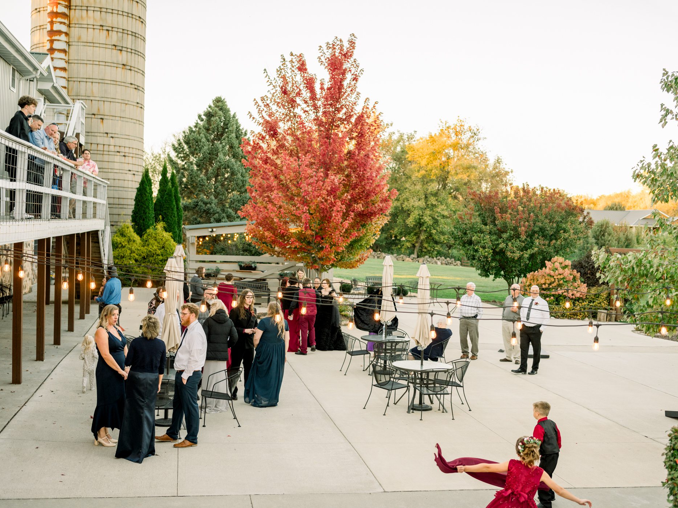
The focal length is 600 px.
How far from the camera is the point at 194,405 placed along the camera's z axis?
310 inches

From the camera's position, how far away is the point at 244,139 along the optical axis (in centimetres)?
1992

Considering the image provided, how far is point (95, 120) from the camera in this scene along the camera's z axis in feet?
83.1

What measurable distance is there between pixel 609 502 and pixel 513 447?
1784 millimetres

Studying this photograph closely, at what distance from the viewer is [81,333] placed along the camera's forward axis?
1600 cm

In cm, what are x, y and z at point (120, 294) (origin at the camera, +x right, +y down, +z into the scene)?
(-493, 91, 1355)

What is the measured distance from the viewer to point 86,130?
25.3 meters

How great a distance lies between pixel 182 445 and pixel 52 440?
169 centimetres

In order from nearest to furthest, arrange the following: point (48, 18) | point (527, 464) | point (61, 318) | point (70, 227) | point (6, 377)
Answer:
point (527, 464) → point (6, 377) → point (70, 227) → point (61, 318) → point (48, 18)

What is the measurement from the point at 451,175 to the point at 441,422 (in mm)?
40808

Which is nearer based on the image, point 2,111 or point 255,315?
point 255,315

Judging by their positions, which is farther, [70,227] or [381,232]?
[381,232]

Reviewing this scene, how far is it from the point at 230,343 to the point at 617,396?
750 cm

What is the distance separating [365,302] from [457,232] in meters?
14.7

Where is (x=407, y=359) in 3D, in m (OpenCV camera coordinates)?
(1.42, 2.18, 12.43)

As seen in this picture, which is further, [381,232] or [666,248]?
[381,232]

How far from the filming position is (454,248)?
1214 inches

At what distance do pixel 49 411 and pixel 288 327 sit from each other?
21.3 feet

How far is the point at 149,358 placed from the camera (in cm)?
732

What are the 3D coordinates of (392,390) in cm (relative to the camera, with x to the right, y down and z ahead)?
(95, 243, 1067)

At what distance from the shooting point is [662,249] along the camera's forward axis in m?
9.06

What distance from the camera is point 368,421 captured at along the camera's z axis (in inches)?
368

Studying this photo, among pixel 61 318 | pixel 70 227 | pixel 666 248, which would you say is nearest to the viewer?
pixel 666 248
